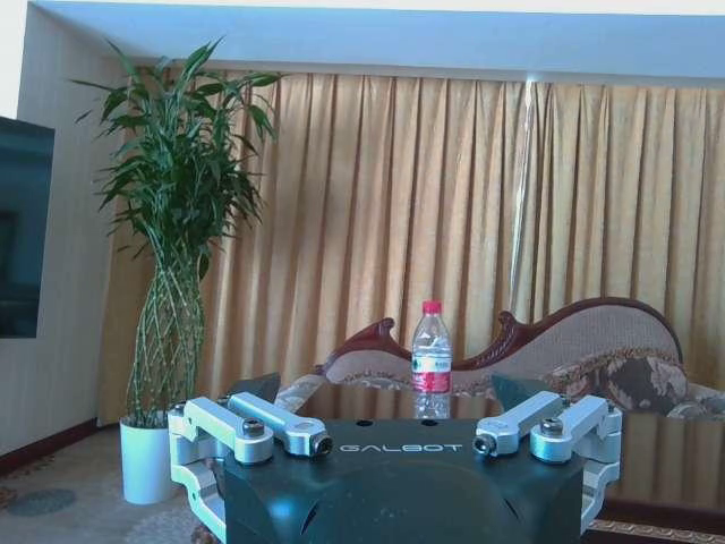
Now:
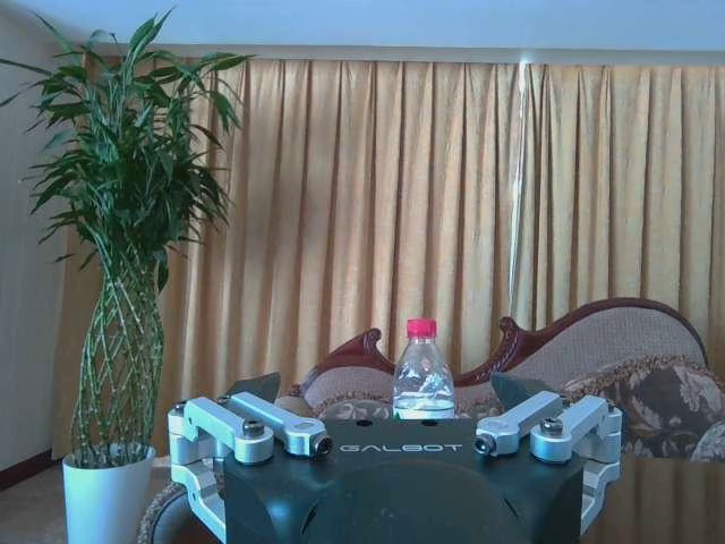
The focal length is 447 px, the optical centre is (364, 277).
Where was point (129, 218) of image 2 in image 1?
[180, 215]
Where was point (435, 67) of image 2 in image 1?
[449, 83]
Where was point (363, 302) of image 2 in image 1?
[377, 294]
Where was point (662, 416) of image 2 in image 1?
[634, 398]
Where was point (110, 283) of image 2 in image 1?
[161, 272]
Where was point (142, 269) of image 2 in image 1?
[188, 260]
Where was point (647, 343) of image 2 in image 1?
[627, 337]
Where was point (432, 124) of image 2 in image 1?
[444, 135]
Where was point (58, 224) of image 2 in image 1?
[121, 220]
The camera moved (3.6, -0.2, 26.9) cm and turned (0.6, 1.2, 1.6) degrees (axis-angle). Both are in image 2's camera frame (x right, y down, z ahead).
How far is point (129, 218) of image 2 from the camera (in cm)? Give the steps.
In image 1: (180, 215)
Lens distortion: small
Without the rotation = (180, 215) rotated by (-0.6, -1.2, -1.6) degrees = (168, 225)
Parallax in x = 168 - 129 = 39 px
Pixels from centre = 168 - 364 = -196 px
Depth = (focal length * move right - pixels from centre * move ahead) / parallax = (447 * 3.6 - (-196) * 26.9) / 39 = (1609.2 - (-5272.4)) / 39 = 6881.6 / 39 = 176.5 cm
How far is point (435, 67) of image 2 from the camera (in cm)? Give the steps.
In image 1: (449, 83)
Lens distortion: small
Without the rotation = (449, 83) rotated by (-0.6, -1.2, -1.6) degrees = (434, 87)
Parallax in y = 87 - 67 = 20 px
Pixels from centre = 87 - 277 = -190 px
Depth = (focal length * move down - pixels from centre * move ahead) / parallax = (447 * (-0.2) - (-190) * 26.9) / 20 = (-89.4 - (-5111)) / 20 = 5021.6 / 20 = 251.1 cm
